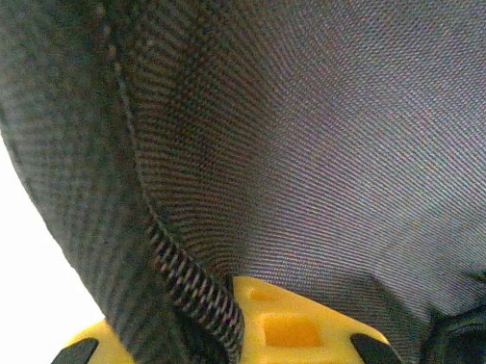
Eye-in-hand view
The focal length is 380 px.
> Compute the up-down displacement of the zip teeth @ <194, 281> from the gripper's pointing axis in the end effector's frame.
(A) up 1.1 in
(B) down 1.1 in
A
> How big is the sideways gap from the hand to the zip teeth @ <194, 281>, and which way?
left 0.2 in
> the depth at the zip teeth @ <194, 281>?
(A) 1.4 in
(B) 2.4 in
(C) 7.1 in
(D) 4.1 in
B
